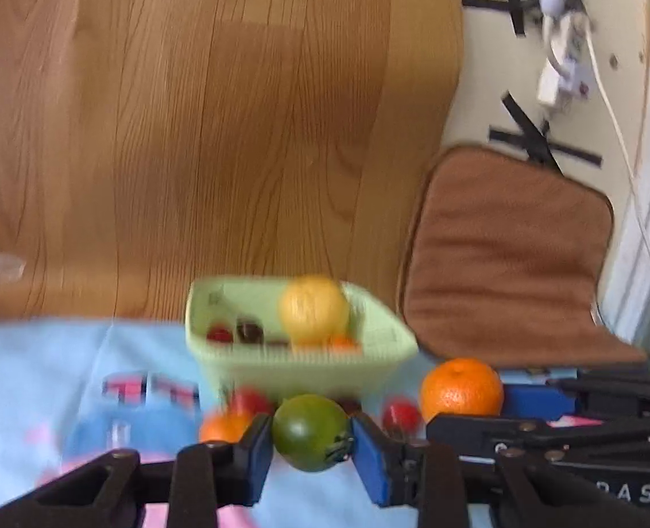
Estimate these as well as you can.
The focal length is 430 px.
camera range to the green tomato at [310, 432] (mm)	131
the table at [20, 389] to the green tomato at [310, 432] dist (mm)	266
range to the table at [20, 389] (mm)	259
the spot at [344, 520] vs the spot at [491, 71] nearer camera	spot at [344, 520]
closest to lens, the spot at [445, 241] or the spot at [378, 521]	spot at [378, 521]
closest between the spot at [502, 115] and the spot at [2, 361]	spot at [2, 361]
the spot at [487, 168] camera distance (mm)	495
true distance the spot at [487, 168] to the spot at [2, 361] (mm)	560
